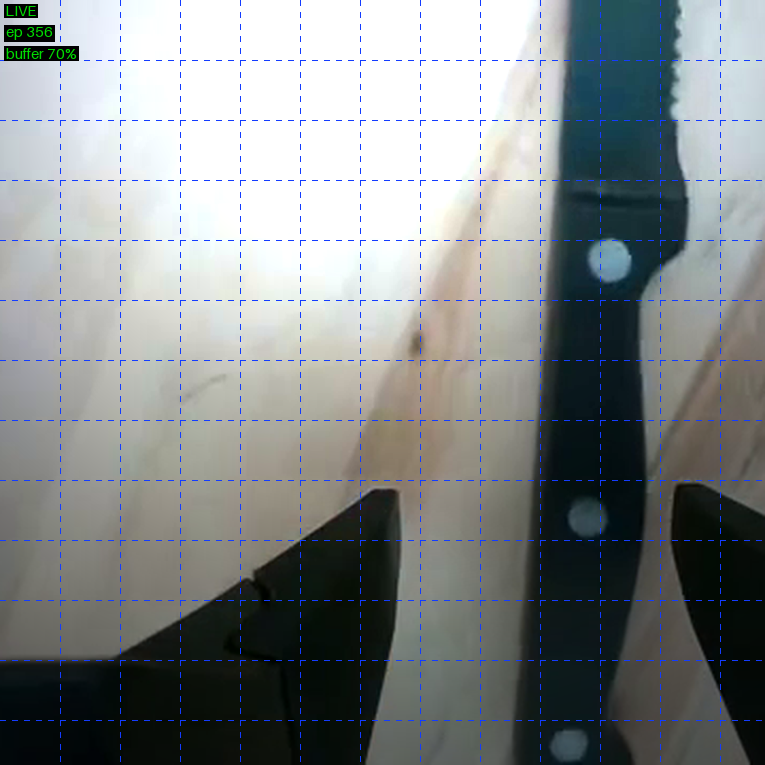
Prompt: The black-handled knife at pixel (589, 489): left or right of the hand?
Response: Right

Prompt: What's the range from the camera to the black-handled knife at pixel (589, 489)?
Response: 11.9 centimeters

